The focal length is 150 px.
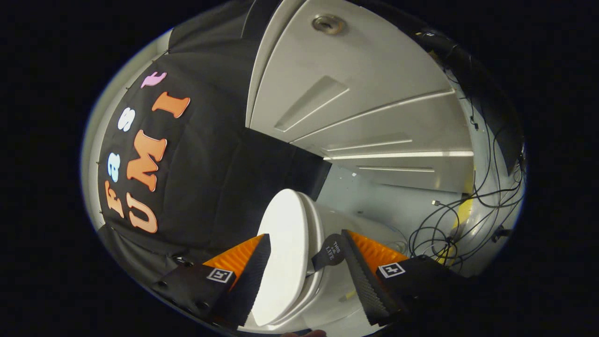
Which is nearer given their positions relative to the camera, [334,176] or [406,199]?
[406,199]

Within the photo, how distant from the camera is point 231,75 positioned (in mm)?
802

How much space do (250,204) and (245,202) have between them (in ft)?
0.125

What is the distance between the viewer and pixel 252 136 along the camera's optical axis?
3.158ft

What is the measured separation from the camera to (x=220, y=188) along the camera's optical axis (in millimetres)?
925

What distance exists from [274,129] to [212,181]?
0.799 metres

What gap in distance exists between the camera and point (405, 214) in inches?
18.83

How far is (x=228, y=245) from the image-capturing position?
104.0 cm

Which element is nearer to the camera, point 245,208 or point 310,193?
point 245,208

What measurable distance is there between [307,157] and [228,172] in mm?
591

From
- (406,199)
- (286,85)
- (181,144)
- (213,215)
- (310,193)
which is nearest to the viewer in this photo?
(286,85)

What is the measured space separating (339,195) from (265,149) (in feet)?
1.962

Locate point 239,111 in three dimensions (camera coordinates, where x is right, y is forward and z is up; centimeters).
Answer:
(-44.3, 89.8, 49.5)

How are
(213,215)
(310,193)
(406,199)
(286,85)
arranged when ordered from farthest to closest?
(310,193), (213,215), (406,199), (286,85)

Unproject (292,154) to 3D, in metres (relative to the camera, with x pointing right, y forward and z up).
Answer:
(-0.088, 1.105, 0.169)

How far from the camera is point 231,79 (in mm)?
814

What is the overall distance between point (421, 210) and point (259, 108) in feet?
1.969

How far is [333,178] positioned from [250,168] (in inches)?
21.99

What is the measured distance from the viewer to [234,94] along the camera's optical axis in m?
0.853

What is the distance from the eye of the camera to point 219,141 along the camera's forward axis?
87.6cm

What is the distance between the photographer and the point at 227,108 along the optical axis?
2.812 feet

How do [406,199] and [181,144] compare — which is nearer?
[406,199]

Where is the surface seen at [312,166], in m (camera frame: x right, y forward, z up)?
(0.062, 1.189, 0.076)
